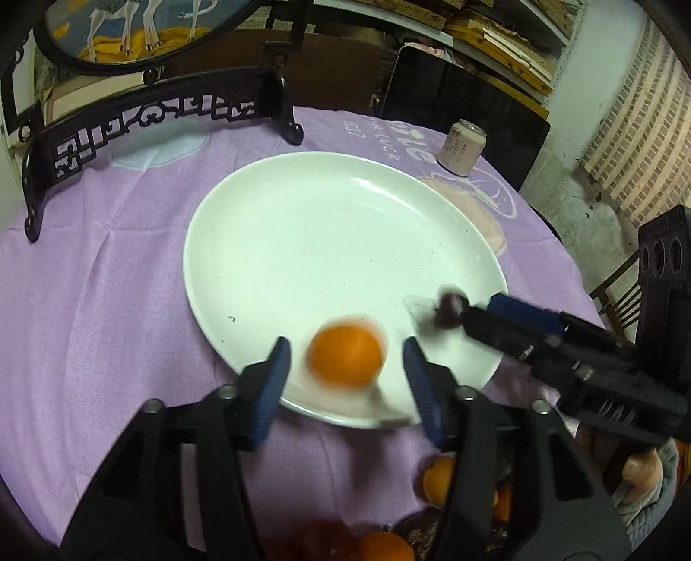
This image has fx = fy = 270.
Input: Which one is closer to the lens, the spot at pixel 374,87 or the spot at pixel 347,489, in this image?
Output: The spot at pixel 347,489.
Input: quick check: the spot at pixel 347,208 or the spot at pixel 373,356 closer to cam?
Output: The spot at pixel 373,356.
Input: the depth at the spot at pixel 354,330 in inches? No need to be exact.
Output: 5 inches.
Input: What's the range from the camera to the spot at pixel 216,333 in inches? No need to be exact.
Output: 5 inches.
Input: Camera distance of the spot at pixel 514,201 in inches? No need to be exact.
Output: 16 inches.
